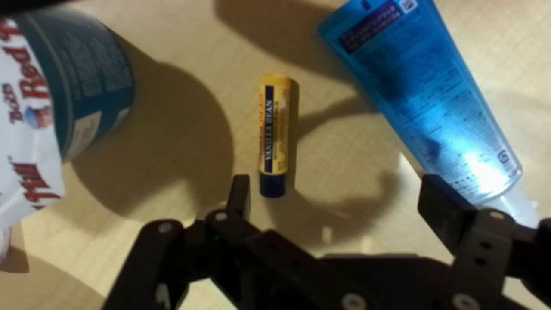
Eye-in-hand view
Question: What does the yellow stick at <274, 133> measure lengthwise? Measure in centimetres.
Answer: 6.7 centimetres

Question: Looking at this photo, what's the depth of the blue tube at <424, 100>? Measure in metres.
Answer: 0.155 metres

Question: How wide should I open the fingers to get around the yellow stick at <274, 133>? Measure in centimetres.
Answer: 1.5 centimetres

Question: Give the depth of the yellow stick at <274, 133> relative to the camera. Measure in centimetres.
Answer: 16.5 centimetres

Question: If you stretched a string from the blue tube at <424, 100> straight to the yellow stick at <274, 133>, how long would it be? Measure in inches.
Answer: 3.0 inches

